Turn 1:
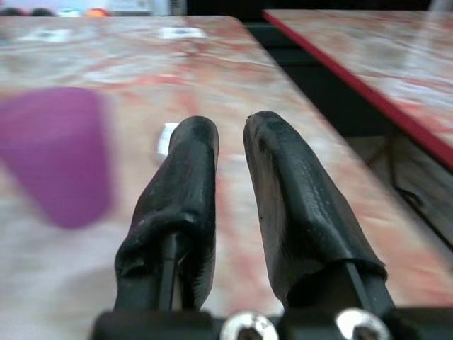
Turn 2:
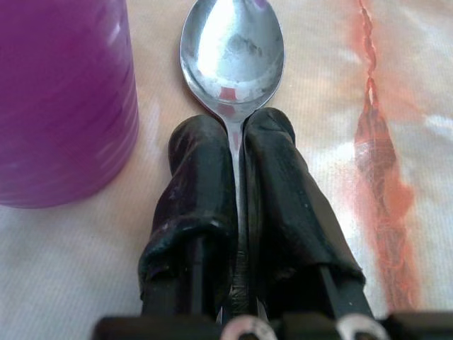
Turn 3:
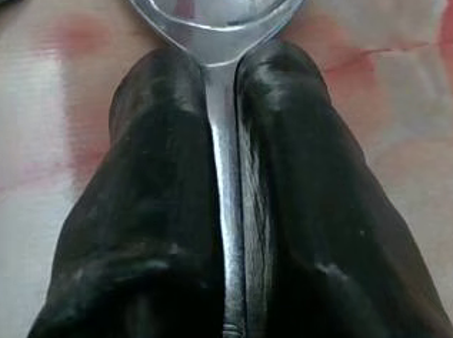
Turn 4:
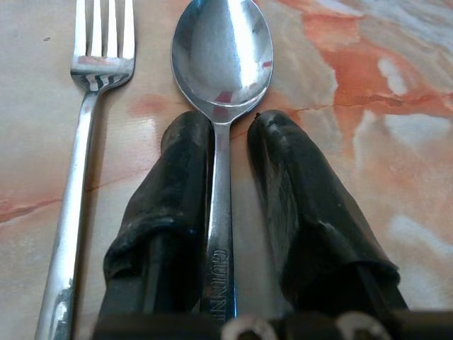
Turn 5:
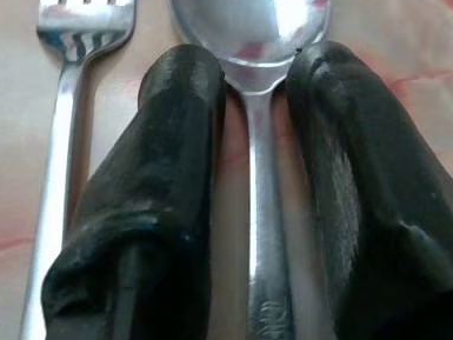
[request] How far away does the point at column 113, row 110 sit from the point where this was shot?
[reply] Around 101 mm.
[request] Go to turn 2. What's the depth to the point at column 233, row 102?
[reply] Around 106 mm.
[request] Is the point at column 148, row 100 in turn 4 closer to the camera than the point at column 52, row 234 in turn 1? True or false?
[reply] True.
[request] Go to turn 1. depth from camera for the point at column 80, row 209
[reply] Around 174 mm.
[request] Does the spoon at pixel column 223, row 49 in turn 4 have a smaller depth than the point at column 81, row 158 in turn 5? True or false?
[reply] False.
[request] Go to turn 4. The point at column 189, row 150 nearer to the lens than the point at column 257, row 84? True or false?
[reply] True.
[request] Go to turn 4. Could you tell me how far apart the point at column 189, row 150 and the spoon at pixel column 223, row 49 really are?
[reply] Around 73 mm.
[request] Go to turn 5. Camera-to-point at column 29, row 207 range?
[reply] Around 89 mm.
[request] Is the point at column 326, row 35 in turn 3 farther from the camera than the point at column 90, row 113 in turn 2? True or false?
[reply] True.
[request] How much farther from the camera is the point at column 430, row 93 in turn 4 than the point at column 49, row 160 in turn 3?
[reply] 40 mm.
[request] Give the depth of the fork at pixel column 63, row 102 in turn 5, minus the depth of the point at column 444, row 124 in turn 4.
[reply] -30 mm.
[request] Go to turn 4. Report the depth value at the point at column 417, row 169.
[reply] Around 111 mm.
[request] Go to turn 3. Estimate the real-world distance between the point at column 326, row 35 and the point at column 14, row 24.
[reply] Around 68 mm.
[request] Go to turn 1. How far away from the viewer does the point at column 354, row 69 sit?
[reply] Around 497 mm.
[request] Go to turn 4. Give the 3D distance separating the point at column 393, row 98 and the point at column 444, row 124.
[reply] Around 24 mm.
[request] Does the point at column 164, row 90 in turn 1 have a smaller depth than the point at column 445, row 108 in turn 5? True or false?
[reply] False.
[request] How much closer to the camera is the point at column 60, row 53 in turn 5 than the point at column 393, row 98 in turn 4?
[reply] 32 mm.
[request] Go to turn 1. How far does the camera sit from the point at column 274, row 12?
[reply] Around 939 mm.
